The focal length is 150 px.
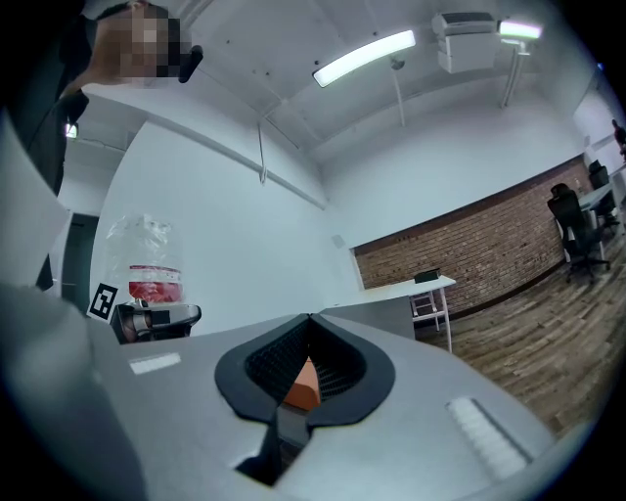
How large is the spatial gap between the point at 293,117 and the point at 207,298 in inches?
85.29

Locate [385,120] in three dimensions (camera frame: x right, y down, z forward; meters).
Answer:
(1.052, -1.818, 1.658)

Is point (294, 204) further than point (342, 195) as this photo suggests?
No

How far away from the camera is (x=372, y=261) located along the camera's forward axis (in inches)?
78.60

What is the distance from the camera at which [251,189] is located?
1100mm

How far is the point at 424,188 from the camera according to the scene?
1.538 metres

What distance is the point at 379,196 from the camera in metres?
1.871

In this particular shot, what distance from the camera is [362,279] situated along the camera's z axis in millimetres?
2054

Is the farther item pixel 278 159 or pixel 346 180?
pixel 346 180

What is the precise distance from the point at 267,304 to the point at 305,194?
1.320 meters

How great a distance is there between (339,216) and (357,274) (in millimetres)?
887

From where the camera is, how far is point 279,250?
1.151 metres

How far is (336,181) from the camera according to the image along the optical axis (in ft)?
7.350

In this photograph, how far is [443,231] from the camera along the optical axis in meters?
1.494

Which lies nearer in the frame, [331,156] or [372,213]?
[372,213]

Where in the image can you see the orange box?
(303, 383)

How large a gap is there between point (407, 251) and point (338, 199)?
124.6 cm

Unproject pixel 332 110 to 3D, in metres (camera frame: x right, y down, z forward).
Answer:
(0.243, -1.814, 1.571)
